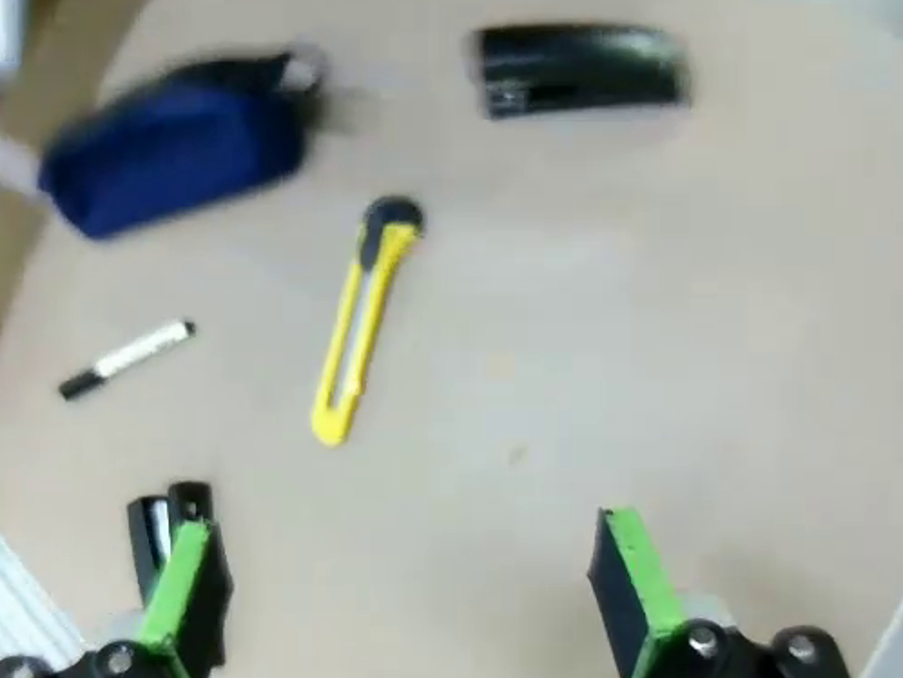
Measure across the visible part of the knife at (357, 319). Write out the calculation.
Physical size ≈ 14.8 cm
Endpoints: (315, 435), (403, 197)
Size in the image = √((403 - 315)² + (435 - 197)²) = 254 px
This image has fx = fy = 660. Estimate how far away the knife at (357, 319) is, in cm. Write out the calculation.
Distance from the camera = focal length · physical size / size in the image = 660 · 14.8 / 254 = 38.5 cm
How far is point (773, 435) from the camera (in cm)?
28.0
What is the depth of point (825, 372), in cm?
27.2
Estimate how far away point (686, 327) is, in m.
0.307
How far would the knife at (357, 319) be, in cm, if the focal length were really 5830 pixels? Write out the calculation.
Distance from the camera = focal length · physical size / size in the image = 5830 · 14.8 / 254 = 339.7 cm
